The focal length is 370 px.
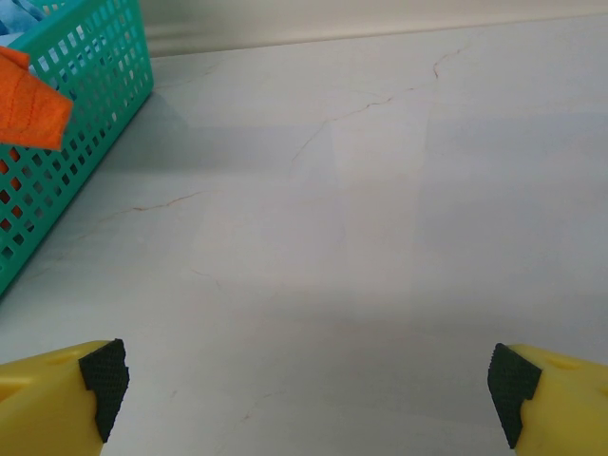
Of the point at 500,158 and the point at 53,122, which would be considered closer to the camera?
the point at 53,122

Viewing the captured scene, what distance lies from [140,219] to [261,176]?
87 millimetres

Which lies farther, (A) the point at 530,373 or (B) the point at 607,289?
(B) the point at 607,289

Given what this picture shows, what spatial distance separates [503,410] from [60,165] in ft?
0.938

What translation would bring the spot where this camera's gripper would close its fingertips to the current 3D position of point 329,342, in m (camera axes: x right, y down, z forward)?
(0.011, 0.020, 0.081)

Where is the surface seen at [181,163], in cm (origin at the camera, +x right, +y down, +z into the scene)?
(-9.1, -4.9, 28.2)

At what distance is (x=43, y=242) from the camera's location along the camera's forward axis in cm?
25.1

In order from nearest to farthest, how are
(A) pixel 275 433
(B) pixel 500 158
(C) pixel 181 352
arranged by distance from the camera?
(A) pixel 275 433
(C) pixel 181 352
(B) pixel 500 158

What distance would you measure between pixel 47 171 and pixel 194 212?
10.1 centimetres

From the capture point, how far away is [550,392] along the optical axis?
0.073m

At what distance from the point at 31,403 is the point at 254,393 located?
4.43 inches

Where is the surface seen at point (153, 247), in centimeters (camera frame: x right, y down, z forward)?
(-9.3, 1.2, 23.2)

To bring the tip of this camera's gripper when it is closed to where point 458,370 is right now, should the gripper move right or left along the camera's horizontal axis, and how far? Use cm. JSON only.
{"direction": "right", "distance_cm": 6.5}

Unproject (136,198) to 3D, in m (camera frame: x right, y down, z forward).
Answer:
(-0.118, -0.021, 0.266)

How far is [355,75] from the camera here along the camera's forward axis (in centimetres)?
32.2

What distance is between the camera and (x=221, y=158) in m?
0.279

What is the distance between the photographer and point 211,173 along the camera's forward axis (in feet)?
0.883

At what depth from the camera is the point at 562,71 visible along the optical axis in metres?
0.278

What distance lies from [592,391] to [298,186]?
0.640 ft

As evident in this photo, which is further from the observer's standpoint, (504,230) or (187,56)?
(187,56)

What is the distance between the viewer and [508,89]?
275 mm

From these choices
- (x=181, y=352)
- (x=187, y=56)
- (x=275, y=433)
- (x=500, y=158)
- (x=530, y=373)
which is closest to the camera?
(x=530, y=373)

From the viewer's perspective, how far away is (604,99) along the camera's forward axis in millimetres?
251

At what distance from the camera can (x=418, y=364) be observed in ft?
0.530

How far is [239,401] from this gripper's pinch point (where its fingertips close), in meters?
0.087

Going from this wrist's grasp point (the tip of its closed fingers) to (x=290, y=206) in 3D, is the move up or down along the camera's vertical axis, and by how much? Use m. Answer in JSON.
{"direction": "up", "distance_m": 0.047}

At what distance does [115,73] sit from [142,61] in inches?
1.79
